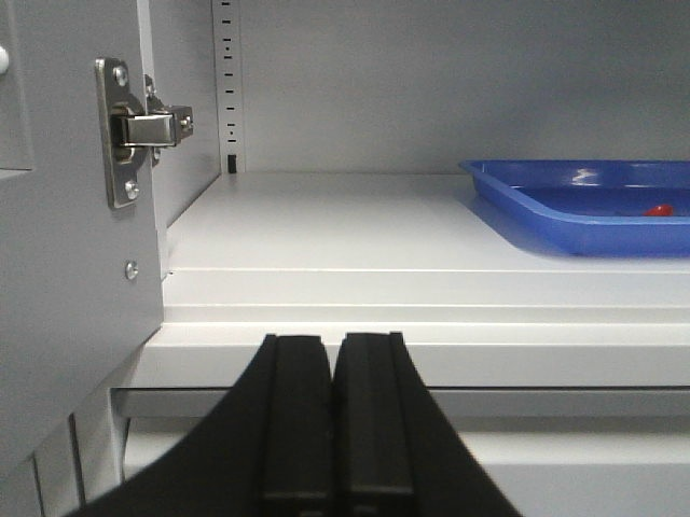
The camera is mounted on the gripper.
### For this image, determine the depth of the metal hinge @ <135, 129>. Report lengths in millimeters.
228 millimeters

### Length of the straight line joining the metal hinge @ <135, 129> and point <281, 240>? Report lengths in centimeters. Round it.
19 centimeters

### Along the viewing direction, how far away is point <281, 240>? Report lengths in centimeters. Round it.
40 centimeters

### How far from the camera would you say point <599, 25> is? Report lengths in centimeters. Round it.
65 centimeters

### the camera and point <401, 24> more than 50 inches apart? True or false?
false

